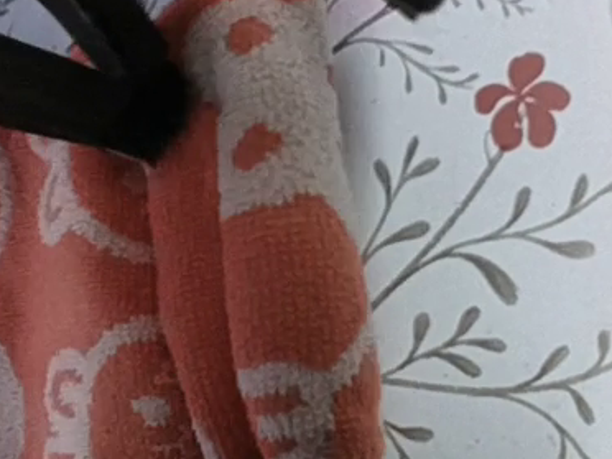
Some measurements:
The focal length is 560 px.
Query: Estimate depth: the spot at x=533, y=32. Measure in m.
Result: Maybe 0.096 metres.
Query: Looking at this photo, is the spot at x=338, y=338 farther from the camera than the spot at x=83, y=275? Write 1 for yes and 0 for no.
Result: 0
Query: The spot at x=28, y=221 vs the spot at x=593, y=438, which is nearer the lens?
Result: Closer: the spot at x=593, y=438
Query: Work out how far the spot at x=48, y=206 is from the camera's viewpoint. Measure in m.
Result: 0.117 metres.
